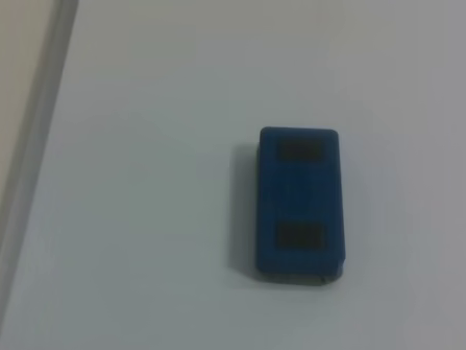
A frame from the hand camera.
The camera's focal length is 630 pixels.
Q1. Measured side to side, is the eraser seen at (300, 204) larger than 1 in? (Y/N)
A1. Y.

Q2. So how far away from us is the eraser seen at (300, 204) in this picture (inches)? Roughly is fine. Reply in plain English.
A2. The depth is 17 in.

